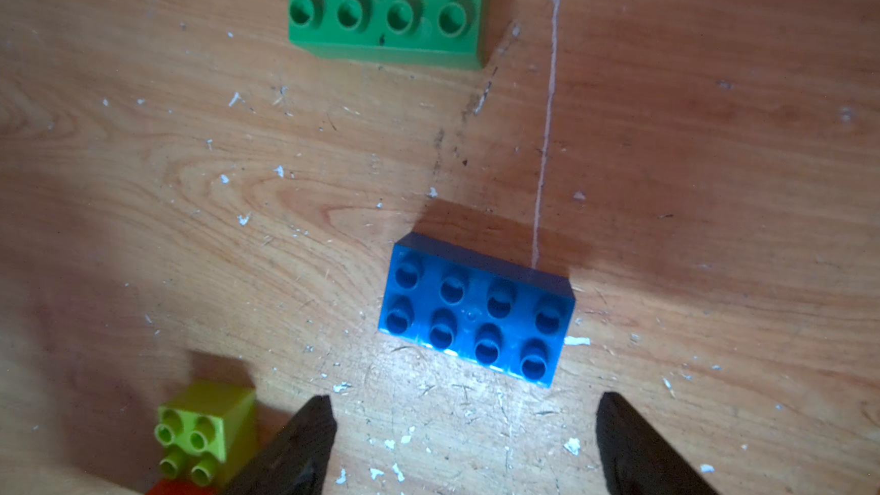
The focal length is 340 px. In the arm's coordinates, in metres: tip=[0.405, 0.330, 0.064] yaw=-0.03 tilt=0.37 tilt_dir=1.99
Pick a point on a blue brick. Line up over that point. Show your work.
Blue brick: at (469, 305)
Spot straight below the gripper: (480, 369)
Gap right in the image ≈ -0.005 m
Gap up in the image ≈ 0.020 m
Image right, in the arm's axes = (cos(yaw), sin(yaw)) = (cos(-0.03), sin(-0.03)) = (1.000, -0.030)
Image up, in the arm's axes = (-sin(yaw), cos(yaw)) = (0.030, 1.000)
Move = gap right · image right + gap up · image up = -0.005 · (1.000, -0.030) + 0.020 · (0.030, 1.000) = (-0.004, 0.020) m
Goal = tip + move = (0.405, 0.330) + (-0.004, 0.020) = (0.401, 0.350) m
Length of the move = √((-0.004)² + 0.020²) = 0.02040 m
Lined up before the move (within 0.02 m)? 0.02040 ≥ 0.02, so no
